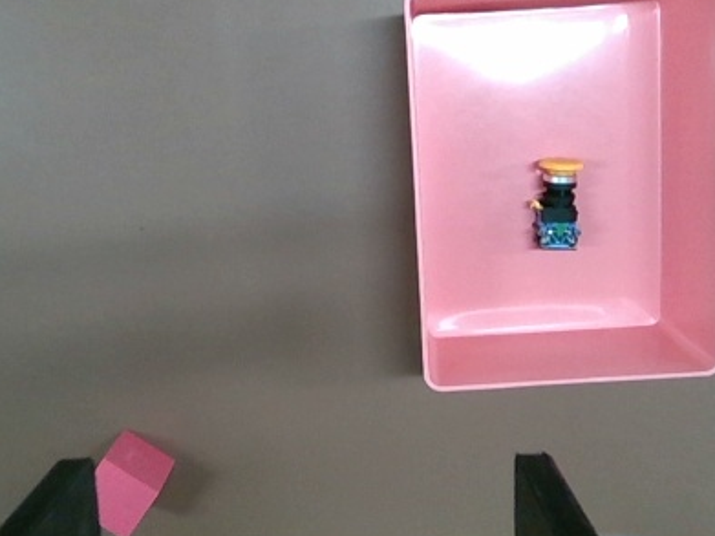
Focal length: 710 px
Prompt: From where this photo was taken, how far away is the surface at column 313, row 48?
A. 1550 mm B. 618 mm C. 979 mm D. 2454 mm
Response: B.

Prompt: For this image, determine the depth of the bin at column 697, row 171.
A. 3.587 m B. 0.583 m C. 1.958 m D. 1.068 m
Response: B.

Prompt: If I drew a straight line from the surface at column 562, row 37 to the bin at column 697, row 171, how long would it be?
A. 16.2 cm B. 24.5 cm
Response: A.

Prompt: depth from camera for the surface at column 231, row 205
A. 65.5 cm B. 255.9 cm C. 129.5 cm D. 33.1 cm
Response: A.

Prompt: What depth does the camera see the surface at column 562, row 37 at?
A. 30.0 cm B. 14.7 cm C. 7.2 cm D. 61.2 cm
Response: D.

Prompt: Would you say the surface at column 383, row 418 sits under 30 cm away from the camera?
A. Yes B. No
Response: B.

